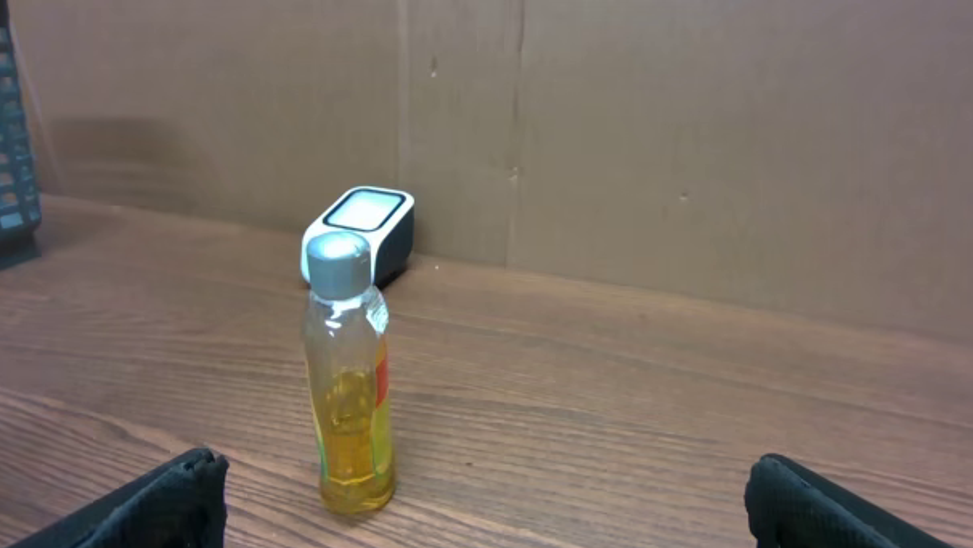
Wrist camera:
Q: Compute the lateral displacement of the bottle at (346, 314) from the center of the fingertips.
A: left 79 mm
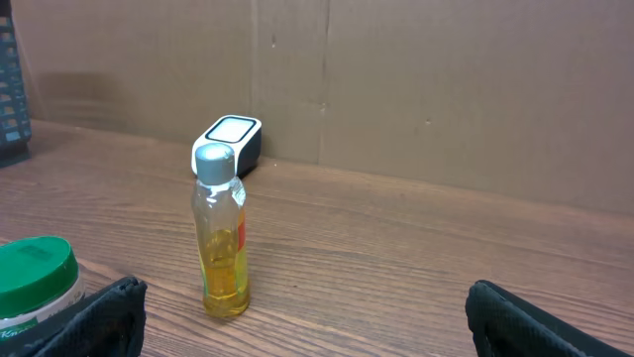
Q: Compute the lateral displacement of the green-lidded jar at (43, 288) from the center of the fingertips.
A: left 195 mm
